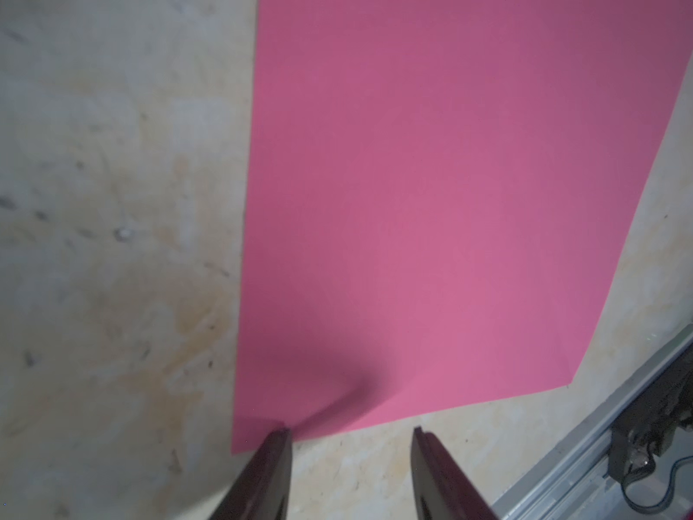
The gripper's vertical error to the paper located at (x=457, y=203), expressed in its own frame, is 64 millimetres up.
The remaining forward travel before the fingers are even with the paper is 32 millimetres.
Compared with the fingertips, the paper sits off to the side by 38 millimetres right.
